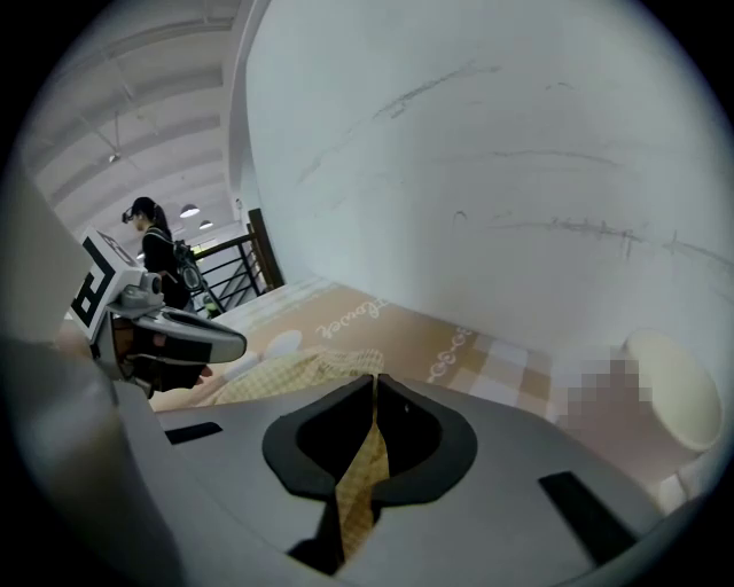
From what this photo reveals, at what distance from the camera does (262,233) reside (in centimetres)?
176.7

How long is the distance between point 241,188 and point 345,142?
4156 millimetres

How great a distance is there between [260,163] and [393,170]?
0.83 metres

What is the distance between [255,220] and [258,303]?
6.089ft

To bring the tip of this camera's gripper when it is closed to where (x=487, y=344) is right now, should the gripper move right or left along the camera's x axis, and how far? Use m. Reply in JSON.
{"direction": "right", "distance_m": 0.136}

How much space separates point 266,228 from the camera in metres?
1.78

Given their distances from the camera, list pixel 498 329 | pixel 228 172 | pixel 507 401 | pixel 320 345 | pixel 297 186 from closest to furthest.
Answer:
1. pixel 507 401
2. pixel 498 329
3. pixel 320 345
4. pixel 297 186
5. pixel 228 172

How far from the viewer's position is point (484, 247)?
154 mm

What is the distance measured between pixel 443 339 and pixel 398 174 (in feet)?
0.69

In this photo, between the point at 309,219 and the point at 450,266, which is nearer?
the point at 450,266

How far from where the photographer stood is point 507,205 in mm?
122

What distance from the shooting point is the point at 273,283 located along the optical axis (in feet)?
6.58

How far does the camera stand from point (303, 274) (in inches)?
25.50

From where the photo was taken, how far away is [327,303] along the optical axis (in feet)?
1.11

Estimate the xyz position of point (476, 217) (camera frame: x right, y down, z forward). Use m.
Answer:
(0.102, -0.073, 0.148)

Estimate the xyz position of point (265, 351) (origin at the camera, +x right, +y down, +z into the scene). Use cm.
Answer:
(-16.3, 9.1, 23.2)

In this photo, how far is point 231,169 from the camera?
192.1 centimetres

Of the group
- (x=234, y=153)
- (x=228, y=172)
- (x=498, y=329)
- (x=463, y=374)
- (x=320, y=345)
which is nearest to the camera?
(x=463, y=374)

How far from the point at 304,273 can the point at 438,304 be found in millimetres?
542

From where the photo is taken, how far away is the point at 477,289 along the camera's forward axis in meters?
0.17

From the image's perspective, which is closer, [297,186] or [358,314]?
[358,314]

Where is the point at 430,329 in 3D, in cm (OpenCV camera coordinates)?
(7.5, 4.9, 21.6)

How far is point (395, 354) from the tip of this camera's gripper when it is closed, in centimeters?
9.1

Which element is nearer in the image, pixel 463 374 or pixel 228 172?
pixel 463 374

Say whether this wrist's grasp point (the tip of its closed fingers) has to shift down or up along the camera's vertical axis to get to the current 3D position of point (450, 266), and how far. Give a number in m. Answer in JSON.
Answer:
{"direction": "up", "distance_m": 0.082}

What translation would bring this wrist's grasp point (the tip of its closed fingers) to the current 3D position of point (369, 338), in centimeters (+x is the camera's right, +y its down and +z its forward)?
(0.3, 0.9, 11.7)

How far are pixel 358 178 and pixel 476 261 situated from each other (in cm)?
21.2
